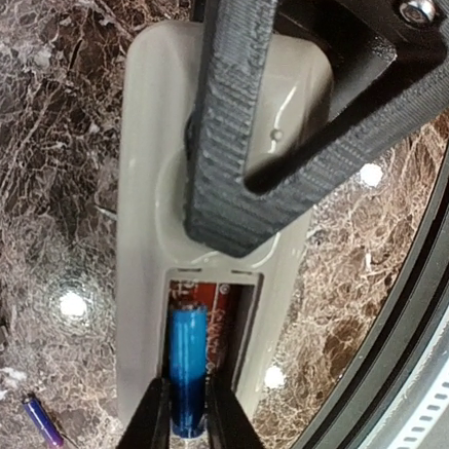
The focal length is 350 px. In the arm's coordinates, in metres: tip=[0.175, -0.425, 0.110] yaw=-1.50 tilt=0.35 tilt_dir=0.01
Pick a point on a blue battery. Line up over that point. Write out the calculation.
Blue battery: pixel (187, 328)
Where the gripper would land: (188, 390)
Offset right in the picture ≈ 0.000 m
Offset up in the picture ≈ 0.023 m
Picture right, in the arm's axes = (cos(yaw), sin(yaw)) = (cos(-1.50), sin(-1.50)) = (0.071, -0.997)
Picture up, in the arm's axes = (-sin(yaw), cos(yaw)) = (0.997, 0.071)
Move = offset right × picture right + offset up × picture up = 0.000 × (0.071, -0.997) + 0.023 × (0.997, 0.071) = (0.023, 0.002) m
Goal = tip + move = (0.175, -0.425) + (0.023, 0.002) = (0.198, -0.423) m
Distance to move = √(0.023² + 0.002²) = 0.023 m
Lined up already (within 0.02 m)? 0.023 ≥ 0.02, so no
